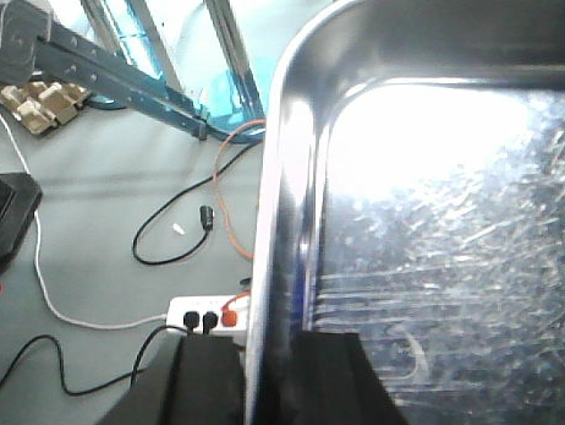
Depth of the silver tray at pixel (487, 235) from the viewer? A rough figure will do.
0.18 m.
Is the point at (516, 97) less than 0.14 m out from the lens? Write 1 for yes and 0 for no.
0
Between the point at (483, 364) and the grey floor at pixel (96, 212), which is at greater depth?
The grey floor at pixel (96, 212).
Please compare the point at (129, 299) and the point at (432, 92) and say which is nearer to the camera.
The point at (432, 92).
